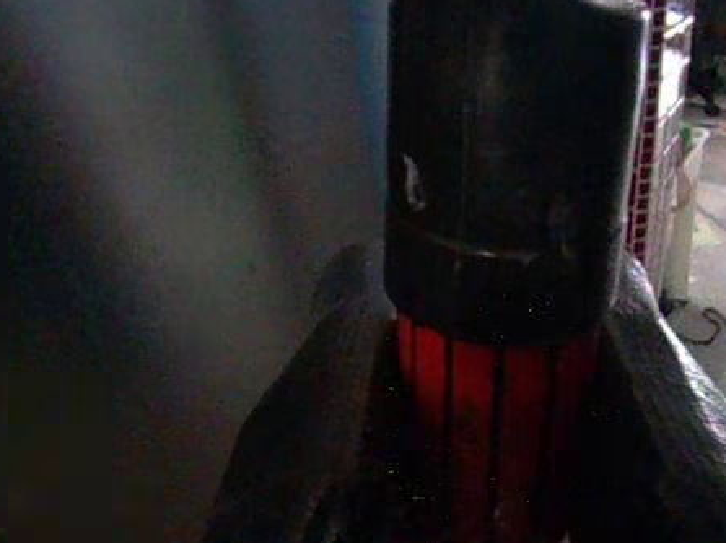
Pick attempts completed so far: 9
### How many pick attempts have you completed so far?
9 pick attempts

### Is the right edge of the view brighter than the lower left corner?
Yes, the right edge is brighter than the lower left corner.

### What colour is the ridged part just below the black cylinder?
Red

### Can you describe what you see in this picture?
A dim close-up shows a black cylindrical object with a red, dark-grooved lower part between dark gripper fingers, with a brighter cluttered area at the right edge.

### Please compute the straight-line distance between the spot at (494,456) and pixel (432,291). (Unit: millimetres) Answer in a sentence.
Measured in 3D, the distance from the spot at (494,456) to pixel (432,291) is 19 mm.

